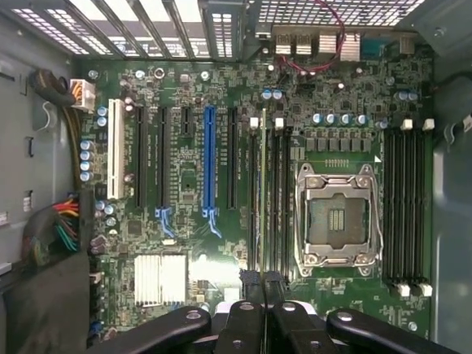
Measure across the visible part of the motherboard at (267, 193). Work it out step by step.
Real size ≈ 30.3 cm
Edges: (96, 196), (429, 192)
Size in the image = √((429 − 96)² + (196 − 192)²) = 333 px
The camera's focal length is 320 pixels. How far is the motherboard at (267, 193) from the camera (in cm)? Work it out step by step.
Depth = focal length × real size / size in the image = 320 × 30.3 / 333 = 29.1 cm
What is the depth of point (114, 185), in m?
0.274
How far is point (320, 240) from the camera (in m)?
0.290
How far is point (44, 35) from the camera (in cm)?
23.0
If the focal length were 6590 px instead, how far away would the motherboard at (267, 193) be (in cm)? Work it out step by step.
Depth = focal length × real size / size in the image = 6590 × 30.3 / 333 = 599.6 cm
